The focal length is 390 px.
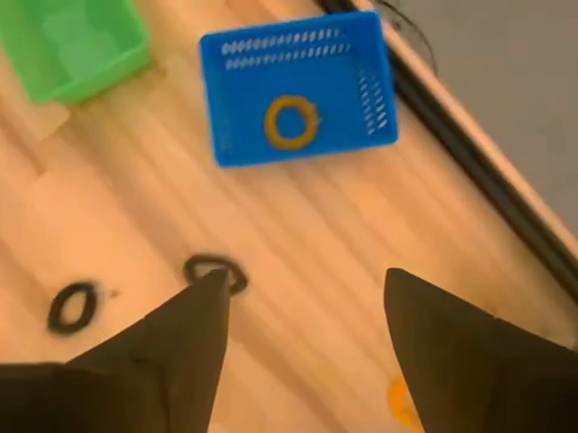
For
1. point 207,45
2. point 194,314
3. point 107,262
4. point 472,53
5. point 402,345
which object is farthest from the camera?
point 472,53

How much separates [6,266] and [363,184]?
14.08 inches

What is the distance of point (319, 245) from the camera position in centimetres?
37.8

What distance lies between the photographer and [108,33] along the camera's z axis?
1.229 ft

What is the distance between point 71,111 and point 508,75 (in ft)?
4.313

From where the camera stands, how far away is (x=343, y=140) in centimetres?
37.5

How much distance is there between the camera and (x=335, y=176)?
379mm

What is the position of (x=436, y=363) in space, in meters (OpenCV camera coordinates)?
(0.030, 0.030, 0.080)

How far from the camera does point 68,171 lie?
1.221 feet

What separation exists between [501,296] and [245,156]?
28.1 centimetres

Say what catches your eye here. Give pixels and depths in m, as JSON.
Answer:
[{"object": "blue basket", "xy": [241, 120], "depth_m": 0.374}, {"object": "black keychain", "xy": [237, 282], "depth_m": 0.371}]

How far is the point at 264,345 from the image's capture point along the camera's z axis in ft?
1.227

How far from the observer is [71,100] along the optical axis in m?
0.352

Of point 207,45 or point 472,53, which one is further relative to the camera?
point 472,53

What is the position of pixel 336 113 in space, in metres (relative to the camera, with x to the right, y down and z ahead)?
(0.045, -0.099, 0.376)

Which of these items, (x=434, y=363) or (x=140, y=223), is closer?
(x=434, y=363)

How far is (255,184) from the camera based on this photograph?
1.236 feet

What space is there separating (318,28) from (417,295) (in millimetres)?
301
